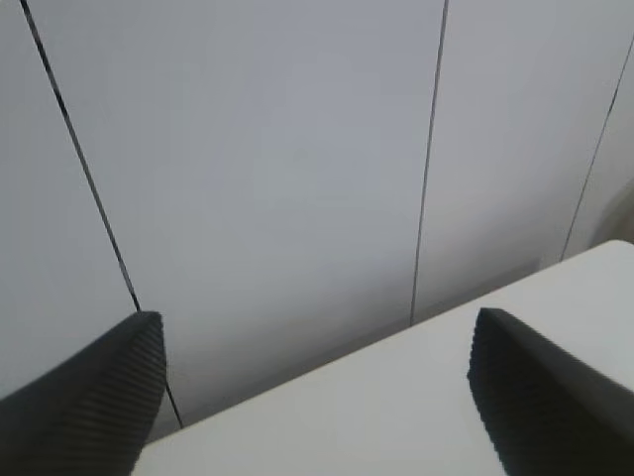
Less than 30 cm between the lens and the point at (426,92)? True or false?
False.
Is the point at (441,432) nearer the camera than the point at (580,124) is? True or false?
True.
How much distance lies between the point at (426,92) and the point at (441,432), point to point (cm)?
38.5
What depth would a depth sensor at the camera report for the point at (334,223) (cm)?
60.6
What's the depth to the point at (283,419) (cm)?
59.0
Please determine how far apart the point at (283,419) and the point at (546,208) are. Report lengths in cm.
53.5
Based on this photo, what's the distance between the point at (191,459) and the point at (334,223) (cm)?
31.8
